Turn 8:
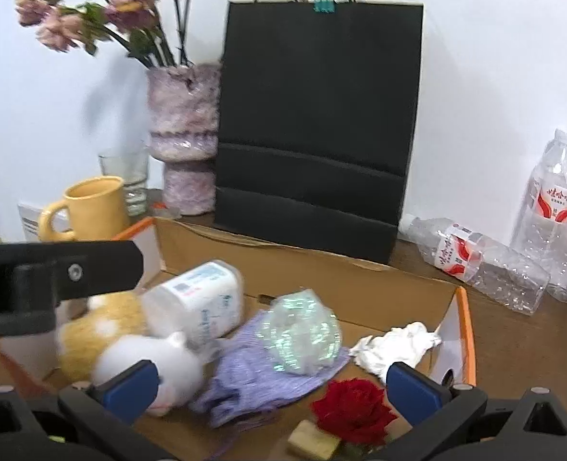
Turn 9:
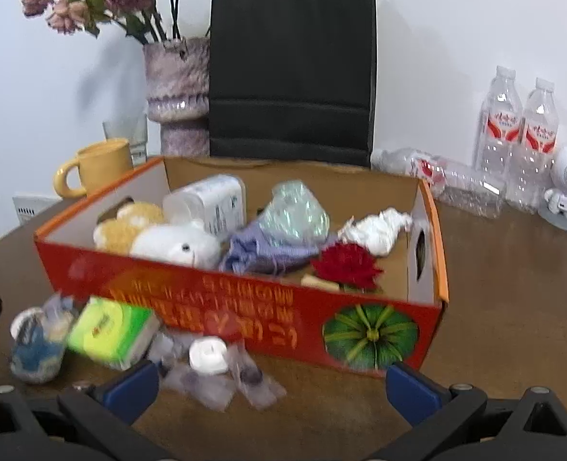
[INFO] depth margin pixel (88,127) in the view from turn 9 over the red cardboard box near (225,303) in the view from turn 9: 587 millimetres
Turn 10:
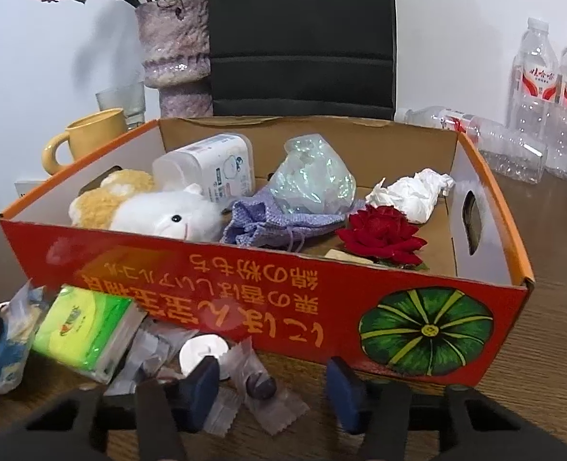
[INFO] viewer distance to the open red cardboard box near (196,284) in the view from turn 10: 167 millimetres
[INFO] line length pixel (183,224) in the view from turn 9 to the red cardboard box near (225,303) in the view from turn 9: 129 millimetres
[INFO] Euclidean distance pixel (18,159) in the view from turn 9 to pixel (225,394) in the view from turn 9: 1231 millimetres
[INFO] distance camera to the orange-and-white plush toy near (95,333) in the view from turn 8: 232 millimetres
